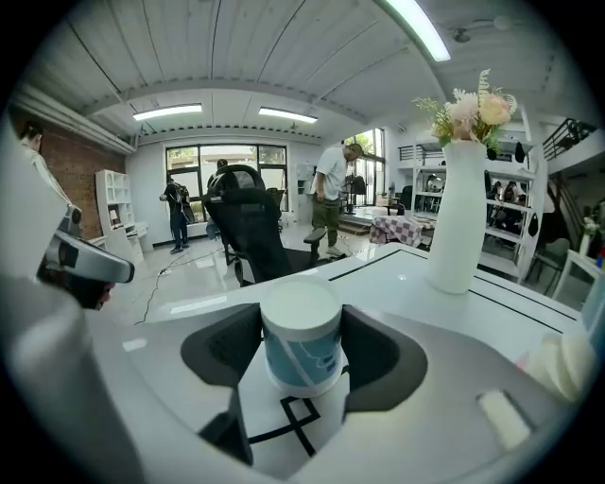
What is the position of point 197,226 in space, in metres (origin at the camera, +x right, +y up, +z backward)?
(-2.856, 0.255, -3.341)

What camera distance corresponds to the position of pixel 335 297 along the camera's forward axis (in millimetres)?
84

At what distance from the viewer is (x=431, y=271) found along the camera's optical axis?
0.201m

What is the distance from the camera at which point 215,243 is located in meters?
3.020

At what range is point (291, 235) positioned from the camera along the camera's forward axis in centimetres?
339.8

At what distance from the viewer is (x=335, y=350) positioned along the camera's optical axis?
76 millimetres

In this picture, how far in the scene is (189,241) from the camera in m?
3.162

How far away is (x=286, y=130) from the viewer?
3.713m

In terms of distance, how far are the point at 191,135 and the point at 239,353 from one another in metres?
4.639

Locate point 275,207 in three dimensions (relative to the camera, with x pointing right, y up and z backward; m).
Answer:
(-0.109, 0.113, -0.555)

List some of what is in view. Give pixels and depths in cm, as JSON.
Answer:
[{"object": "blue-and-white cup", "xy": [301, 345], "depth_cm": 6.7}]

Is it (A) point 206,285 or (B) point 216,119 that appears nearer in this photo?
(A) point 206,285

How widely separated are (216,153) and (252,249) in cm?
418.0

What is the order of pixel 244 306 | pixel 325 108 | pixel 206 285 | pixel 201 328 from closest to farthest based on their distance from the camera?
pixel 201 328, pixel 244 306, pixel 206 285, pixel 325 108

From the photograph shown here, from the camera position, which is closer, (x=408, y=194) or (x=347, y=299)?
(x=347, y=299)

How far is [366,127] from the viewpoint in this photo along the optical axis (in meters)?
2.929

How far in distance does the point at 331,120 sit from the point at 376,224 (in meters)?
3.122

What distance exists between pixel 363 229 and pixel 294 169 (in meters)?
2.581
